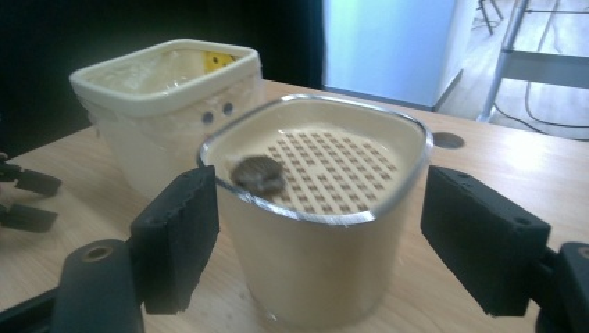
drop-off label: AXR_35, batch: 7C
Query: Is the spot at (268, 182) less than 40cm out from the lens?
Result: Yes
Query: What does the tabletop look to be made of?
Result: It looks like wood or a wood-effect laminate.
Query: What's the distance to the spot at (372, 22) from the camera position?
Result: Approx. 173.2cm
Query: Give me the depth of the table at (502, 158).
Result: Approx. 39.5cm
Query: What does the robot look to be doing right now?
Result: It looks to be grasping or lining up on a cream container with its gripper.
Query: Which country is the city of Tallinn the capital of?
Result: Estonia
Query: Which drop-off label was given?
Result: The drop-off label is AXR_35.
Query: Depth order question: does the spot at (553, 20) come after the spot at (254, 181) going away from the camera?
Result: Yes
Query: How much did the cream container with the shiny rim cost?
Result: Can't tell, a photo doesn't show its price.
